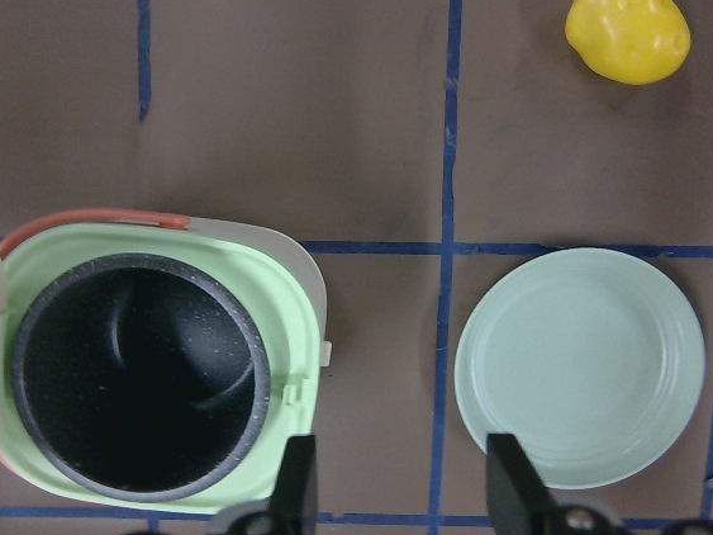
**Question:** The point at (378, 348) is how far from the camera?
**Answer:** 19.6 inches

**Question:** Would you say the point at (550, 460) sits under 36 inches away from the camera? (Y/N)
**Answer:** Y

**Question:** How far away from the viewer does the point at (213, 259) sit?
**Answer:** 12.2 inches

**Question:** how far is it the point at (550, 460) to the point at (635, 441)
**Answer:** 2.9 inches

